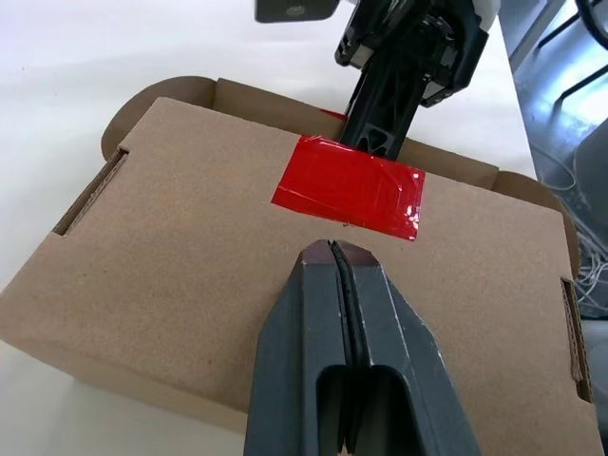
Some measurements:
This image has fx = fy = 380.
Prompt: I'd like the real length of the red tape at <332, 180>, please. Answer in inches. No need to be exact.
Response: Around 2 in

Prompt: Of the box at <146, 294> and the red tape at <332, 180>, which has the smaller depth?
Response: The box

